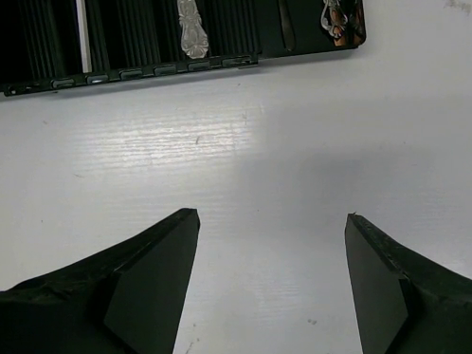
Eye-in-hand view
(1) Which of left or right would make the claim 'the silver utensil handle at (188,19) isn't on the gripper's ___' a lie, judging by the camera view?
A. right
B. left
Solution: B.
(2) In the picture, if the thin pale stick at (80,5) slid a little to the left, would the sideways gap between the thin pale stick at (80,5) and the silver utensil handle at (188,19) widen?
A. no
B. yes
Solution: B.
